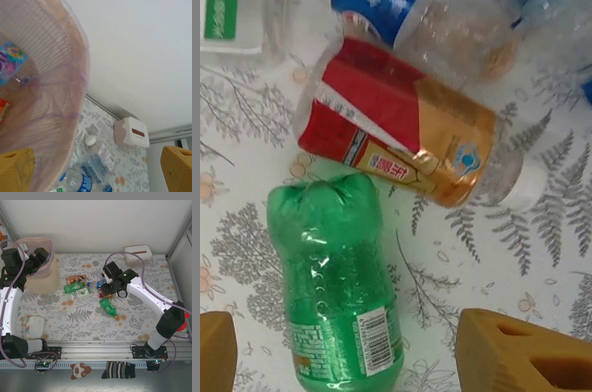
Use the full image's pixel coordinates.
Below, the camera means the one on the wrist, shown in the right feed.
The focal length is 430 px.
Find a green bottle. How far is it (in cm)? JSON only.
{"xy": [331, 275], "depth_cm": 21.4}
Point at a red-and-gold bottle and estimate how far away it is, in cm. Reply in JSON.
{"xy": [408, 128], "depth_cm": 20.3}
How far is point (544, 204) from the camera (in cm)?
26.1
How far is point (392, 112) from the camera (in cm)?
20.2
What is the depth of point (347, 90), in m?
0.201
